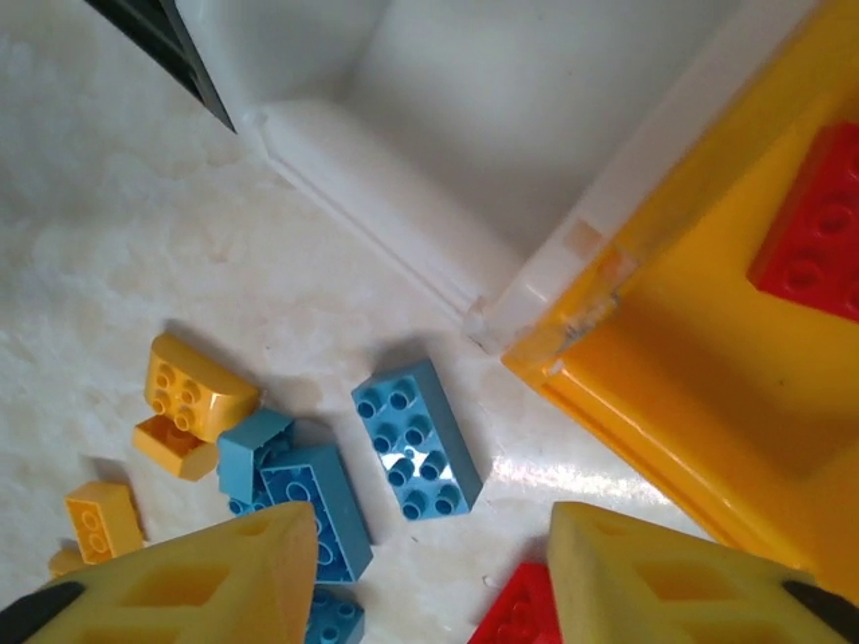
(1) With 12 o'clock as straight ahead, which is closer to the direction of the blue lego near (261, 436) for a viewer in front of the camera looking back at it: 3 o'clock or 9 o'clock?
Solution: 3 o'clock
(2) Panning a tight window horizontally from the blue brick near (404, 409) toward the blue lego near (261, 436): is that a pan to the right or left?
Solution: left
